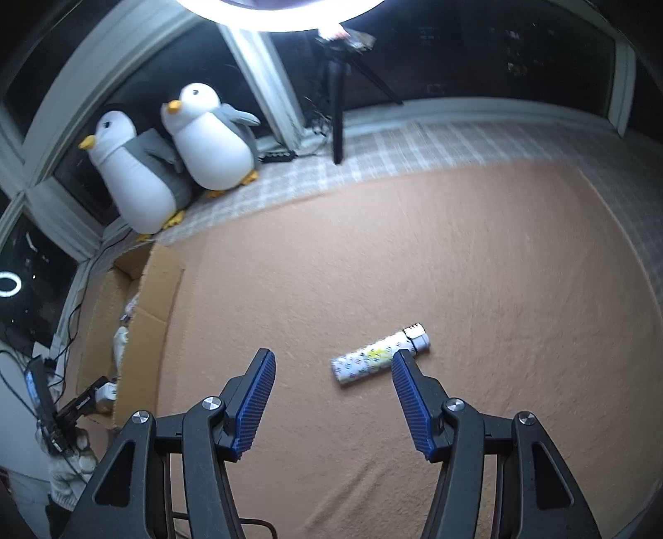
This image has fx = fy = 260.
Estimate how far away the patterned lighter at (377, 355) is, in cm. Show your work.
Actual size ≈ 8.3 cm
Edges: (333, 374), (427, 335)
Apparent size = √((427 - 333)² + (374 - 335)²) = 102 px
Distance = focal length × actual size / apparent size = 260 × 8.3 / 102 = 21.2 cm
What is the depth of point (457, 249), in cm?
23.7
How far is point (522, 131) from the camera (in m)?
0.304
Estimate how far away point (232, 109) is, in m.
0.314
